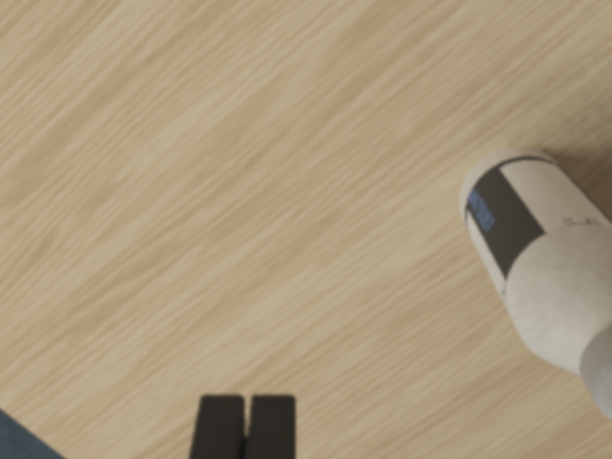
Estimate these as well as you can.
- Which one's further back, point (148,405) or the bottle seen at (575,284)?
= point (148,405)
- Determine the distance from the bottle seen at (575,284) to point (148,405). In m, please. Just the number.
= 0.258
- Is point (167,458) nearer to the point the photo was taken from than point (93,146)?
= No.
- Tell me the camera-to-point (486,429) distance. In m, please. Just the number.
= 0.427
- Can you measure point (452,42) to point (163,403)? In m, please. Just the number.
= 0.246
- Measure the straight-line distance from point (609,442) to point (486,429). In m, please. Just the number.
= 0.073
